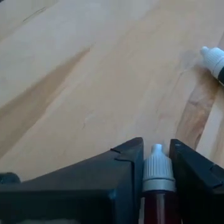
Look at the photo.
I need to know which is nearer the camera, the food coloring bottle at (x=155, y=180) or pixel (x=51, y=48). food coloring bottle at (x=155, y=180)
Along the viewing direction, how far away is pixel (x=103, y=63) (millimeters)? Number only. 134
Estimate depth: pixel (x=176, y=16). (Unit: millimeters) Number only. 155
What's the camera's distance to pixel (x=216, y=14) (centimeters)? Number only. 15.2
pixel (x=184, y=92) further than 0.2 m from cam Nope
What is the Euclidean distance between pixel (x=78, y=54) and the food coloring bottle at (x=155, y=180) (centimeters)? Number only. 9.8
